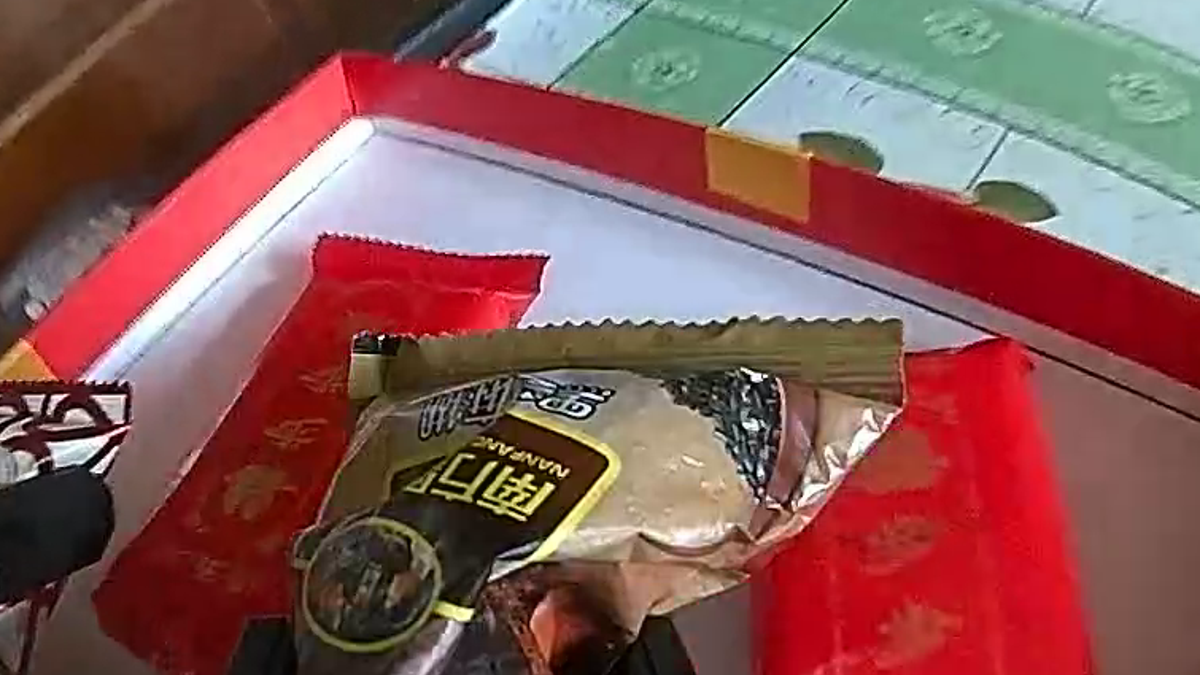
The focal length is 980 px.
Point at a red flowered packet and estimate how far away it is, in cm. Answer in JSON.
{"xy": [201, 570], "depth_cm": 18.2}
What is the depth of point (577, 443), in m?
0.108
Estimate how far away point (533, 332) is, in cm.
12.9
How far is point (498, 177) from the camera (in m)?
0.246
